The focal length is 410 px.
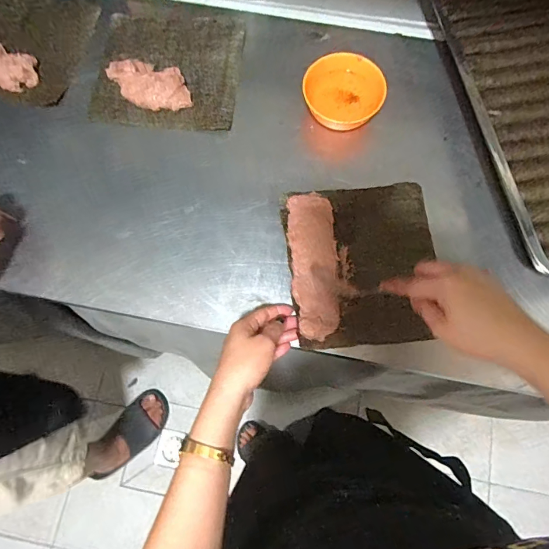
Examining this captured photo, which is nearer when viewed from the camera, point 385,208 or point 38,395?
point 385,208

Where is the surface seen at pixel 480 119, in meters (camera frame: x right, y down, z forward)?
(0.260, -0.196, 0.514)

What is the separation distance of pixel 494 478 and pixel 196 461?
1.187 metres

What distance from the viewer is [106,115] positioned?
57.1cm

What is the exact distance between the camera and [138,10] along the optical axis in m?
0.618

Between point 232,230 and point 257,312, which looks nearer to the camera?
point 257,312

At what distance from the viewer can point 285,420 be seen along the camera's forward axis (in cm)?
125.2

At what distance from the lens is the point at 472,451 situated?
1.219 m

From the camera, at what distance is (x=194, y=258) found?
1.682ft

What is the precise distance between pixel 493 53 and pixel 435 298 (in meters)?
0.435

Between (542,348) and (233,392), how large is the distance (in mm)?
252

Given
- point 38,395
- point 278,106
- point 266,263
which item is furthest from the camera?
point 38,395

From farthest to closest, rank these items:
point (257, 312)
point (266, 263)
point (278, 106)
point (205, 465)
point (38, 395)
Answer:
point (38, 395), point (278, 106), point (266, 263), point (257, 312), point (205, 465)

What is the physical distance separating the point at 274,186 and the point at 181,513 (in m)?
0.384

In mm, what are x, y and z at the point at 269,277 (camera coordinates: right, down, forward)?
(-6, 4, 505)

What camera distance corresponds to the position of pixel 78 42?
0.606 metres

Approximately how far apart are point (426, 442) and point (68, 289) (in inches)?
44.85

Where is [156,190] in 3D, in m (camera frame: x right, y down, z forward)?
(-0.158, -0.112, 0.543)

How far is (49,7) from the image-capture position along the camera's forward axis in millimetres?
617

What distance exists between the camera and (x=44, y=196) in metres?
0.541

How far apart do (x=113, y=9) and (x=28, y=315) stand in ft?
2.704

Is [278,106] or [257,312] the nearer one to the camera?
[257,312]

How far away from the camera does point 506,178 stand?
0.487 m
